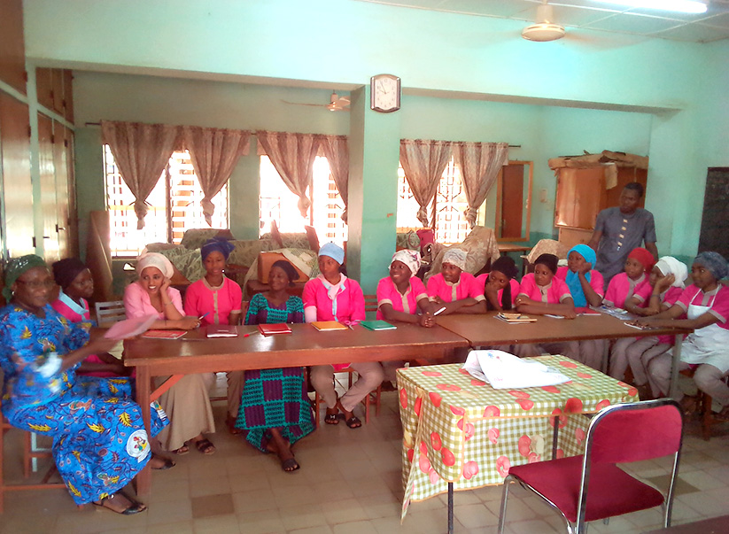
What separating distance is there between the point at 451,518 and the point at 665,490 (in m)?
1.45

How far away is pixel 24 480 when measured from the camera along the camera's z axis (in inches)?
122

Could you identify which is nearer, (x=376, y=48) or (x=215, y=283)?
(x=215, y=283)

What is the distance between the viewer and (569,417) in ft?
9.80

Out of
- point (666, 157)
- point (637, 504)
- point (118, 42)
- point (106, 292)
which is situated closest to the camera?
point (637, 504)

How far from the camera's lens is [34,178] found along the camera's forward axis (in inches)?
206

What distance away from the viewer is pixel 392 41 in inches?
202

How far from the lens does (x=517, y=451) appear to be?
116 inches

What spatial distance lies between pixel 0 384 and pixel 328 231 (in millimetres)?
6332

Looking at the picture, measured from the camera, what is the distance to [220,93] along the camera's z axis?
333 inches

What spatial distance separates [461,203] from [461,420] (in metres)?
8.21

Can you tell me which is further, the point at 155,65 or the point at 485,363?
the point at 155,65

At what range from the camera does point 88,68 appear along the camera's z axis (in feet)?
15.5

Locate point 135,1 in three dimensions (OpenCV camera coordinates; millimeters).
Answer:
(-1850, -2143, 4473)

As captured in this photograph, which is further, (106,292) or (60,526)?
(106,292)

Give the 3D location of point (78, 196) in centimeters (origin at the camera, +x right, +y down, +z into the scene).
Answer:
(-417, -103, 809)

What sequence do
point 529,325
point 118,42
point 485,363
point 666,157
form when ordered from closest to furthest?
point 485,363
point 529,325
point 118,42
point 666,157

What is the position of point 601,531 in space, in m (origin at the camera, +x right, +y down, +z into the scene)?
(1.18, 1.31, 2.75)

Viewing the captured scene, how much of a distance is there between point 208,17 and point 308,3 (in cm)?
88

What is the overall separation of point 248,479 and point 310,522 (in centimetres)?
56

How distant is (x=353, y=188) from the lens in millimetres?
5523

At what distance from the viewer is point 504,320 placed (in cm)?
387

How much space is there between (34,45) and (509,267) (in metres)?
4.11
